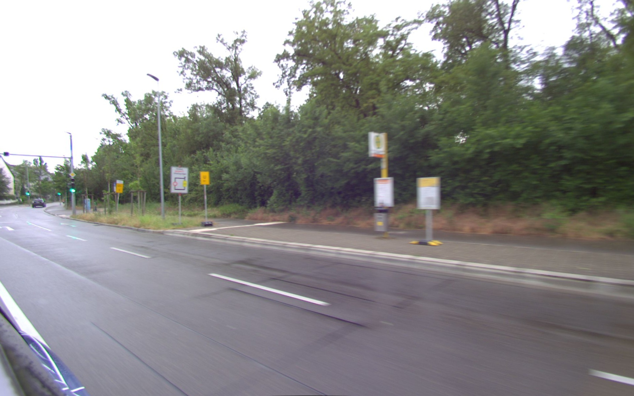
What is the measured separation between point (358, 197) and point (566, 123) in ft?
29.2

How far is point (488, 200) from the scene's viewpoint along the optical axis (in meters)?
13.4

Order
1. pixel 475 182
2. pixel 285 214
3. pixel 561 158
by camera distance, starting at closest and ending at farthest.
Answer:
pixel 561 158 → pixel 475 182 → pixel 285 214

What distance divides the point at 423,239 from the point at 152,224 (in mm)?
13741

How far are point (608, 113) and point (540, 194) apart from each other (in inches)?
128

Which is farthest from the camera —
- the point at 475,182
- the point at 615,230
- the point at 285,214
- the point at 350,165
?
the point at 285,214

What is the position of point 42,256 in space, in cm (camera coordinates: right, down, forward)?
(-750, 163, 916)

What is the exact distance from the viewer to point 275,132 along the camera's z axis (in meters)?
17.0

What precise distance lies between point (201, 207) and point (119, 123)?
60862 millimetres

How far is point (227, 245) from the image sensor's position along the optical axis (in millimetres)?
11482

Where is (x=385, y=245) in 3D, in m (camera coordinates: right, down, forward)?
(1.99, 1.27, 8.87)

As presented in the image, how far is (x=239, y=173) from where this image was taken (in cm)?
2492

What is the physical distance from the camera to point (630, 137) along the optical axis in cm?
959

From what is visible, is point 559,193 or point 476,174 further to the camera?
point 476,174

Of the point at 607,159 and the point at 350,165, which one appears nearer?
the point at 607,159

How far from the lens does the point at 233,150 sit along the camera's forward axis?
27.1 meters

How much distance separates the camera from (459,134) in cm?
1510

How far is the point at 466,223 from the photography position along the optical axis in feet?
40.7

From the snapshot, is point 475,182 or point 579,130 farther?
point 475,182

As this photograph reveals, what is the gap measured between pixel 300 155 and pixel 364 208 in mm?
4098

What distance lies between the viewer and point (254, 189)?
23865mm

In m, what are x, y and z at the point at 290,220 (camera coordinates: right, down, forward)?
(-1.16, 1.23, 17.39)

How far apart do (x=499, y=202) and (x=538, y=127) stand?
118 inches
